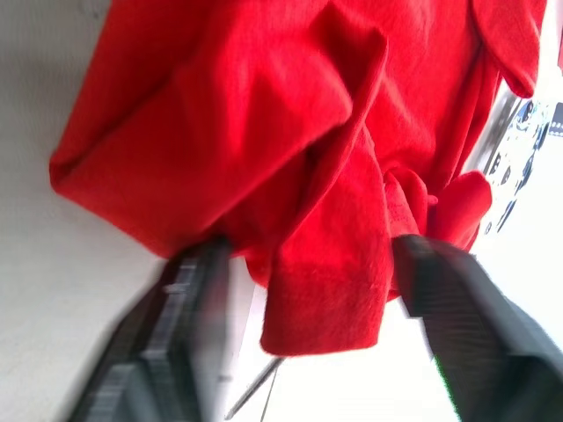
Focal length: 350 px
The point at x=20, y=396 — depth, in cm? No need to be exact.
10 cm
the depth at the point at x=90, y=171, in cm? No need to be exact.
8 cm
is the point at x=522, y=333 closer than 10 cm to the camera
yep
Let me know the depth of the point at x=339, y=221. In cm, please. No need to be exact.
10 cm
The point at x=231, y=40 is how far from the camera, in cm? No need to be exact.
6 cm
